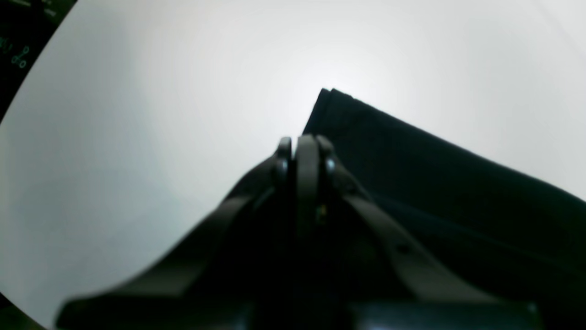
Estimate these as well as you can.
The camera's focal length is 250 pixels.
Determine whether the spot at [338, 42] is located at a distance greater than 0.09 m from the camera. yes
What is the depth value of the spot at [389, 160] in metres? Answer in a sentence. The camera sees the spot at [389, 160] at a depth of 0.183 m.
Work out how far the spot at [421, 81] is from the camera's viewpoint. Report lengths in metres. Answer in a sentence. In camera coordinates, the spot at [421, 81] has a depth of 0.203 m.
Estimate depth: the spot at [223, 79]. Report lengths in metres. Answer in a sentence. The distance between the lens and the spot at [223, 79] is 0.195 m.
